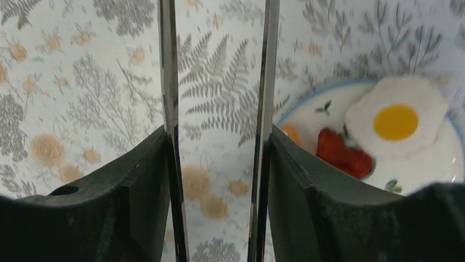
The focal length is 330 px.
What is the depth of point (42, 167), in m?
0.387
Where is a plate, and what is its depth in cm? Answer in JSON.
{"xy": [426, 170], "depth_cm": 33.4}
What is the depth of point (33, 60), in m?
0.355
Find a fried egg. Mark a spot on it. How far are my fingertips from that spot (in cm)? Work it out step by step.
Where the fingertips would meet: at (218, 130), depth ≈ 14.9 cm
Fried egg: at (392, 119), depth ≈ 31.1 cm
Ahead = object depth - fingertip depth = 31.1 - 14.9 = 16.2 cm
Right of the fingertips ≈ 16.5 cm
Down from the fingertips ≈ 1.0 cm
Total distance = √(ahead² + right² + down²) = √(16.2² + 16.5² + 1.0²) = 23.1 cm
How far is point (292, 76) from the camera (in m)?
0.334
